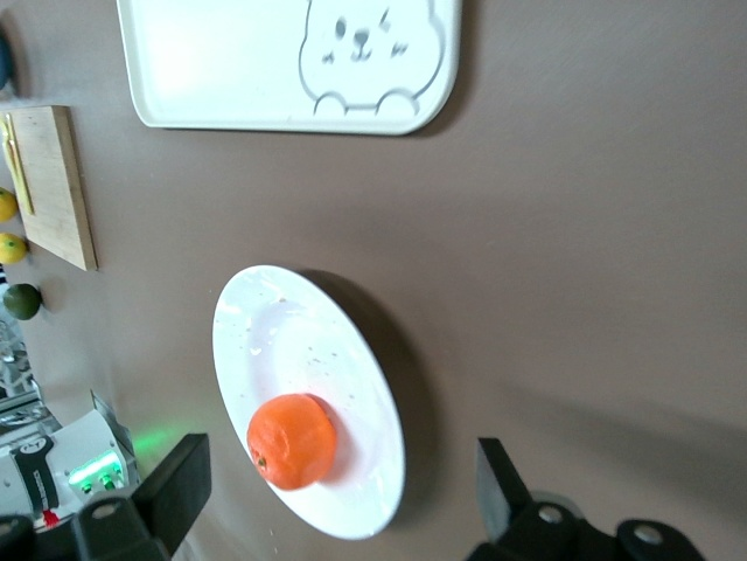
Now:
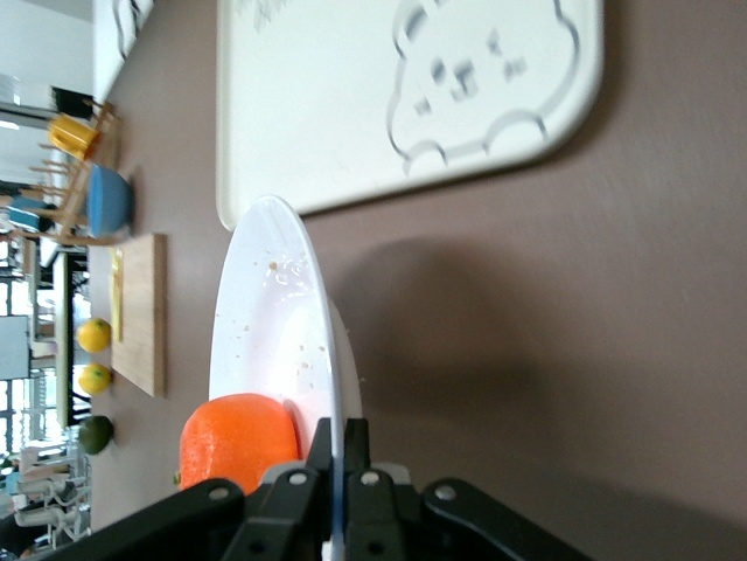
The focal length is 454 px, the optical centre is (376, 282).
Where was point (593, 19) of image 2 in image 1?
[454, 30]
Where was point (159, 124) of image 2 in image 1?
out of view
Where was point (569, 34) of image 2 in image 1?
[437, 36]
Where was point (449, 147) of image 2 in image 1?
[349, 103]
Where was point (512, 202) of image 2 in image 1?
[394, 158]
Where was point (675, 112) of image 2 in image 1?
[496, 121]
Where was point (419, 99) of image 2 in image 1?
[328, 52]
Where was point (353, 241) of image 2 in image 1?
[271, 160]
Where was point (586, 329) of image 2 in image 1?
[435, 256]
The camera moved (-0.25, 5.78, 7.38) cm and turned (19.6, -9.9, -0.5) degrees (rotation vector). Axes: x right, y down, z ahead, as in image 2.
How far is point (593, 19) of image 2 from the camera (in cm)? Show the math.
Same point in image 1: (454, 30)
Lens distortion: small
Without the rotation = (454, 30) rotated by (-19.6, 9.9, 0.5) degrees = (526, 202)
Shift in y = 202 - 19 = 183 px
Pixels from centre = 202 - 282 = -80 px
Depth = (focal length * move down - pixels from centre * move ahead) / shift = (454 * 5.78 - (-80) * 7.38) / 183 = (2624.12 - (-590.4)) / 183 = 3214.52 / 183 = 17.6 cm
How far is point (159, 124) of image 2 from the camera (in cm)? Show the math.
Same point in image 1: out of view, so can't triangulate
Depth by eye ≈ 68.3 cm
